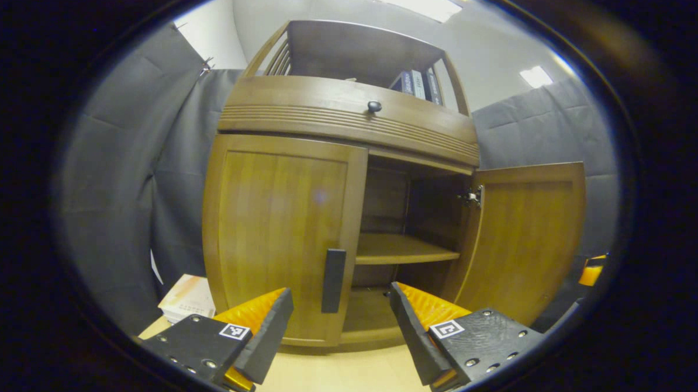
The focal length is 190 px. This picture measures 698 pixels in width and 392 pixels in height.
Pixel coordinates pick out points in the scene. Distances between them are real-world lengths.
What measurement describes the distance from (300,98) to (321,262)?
338 millimetres

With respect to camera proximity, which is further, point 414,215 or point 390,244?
point 414,215

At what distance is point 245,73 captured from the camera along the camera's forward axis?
28.5 cm

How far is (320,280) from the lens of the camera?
301 millimetres

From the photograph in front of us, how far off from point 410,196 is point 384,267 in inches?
13.56

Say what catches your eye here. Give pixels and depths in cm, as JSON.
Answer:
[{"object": "dark vertical handle", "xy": [334, 280], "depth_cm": 28.6}, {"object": "shelf", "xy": [401, 249], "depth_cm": 41.8}, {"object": "round knob", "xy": [374, 106], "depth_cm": 30.4}]

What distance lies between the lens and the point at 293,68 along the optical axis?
66.1cm

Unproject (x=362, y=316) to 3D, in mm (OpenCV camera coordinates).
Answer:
(47, 420, 464)

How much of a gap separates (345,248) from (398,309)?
204 millimetres

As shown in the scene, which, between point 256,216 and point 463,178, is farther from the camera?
point 463,178

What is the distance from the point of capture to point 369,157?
0.364 m

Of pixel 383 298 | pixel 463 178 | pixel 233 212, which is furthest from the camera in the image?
pixel 383 298

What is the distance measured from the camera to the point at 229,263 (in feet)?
0.836

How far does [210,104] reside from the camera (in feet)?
2.464

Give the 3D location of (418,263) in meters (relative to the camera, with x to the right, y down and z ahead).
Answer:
(0.236, 0.258, 0.563)

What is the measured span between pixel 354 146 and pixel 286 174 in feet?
0.429

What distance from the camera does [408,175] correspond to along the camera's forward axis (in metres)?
0.697

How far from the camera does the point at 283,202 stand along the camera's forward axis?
0.281 m
